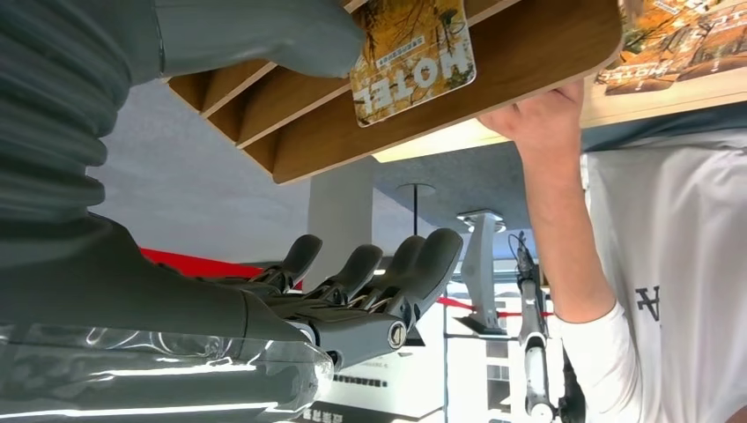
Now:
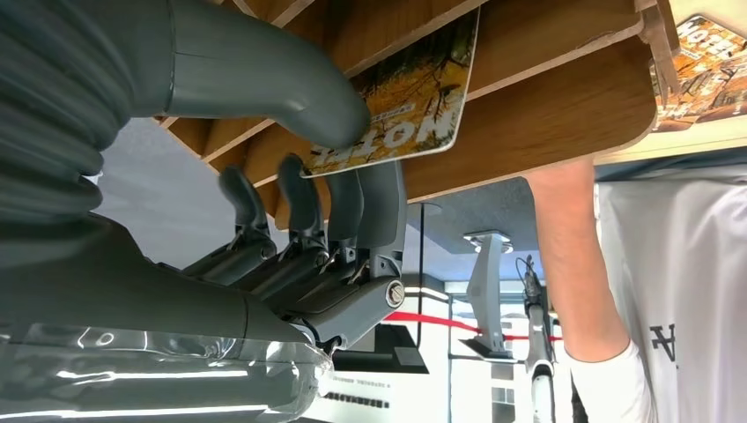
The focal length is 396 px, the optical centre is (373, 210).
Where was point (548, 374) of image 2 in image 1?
[540, 345]
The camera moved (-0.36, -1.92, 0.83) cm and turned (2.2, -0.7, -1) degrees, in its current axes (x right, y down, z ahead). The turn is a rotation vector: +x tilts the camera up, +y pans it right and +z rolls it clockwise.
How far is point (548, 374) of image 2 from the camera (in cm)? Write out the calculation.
In image 1: (540, 345)
Lens distortion: small
With the camera's turn undone = (540, 345) rotated by (-2.2, 0.7, 1) degrees = (546, 366)
Disparity in y = 366 - 374 = -8 px, too small to triangulate
Estimated depth: about 161.7 cm
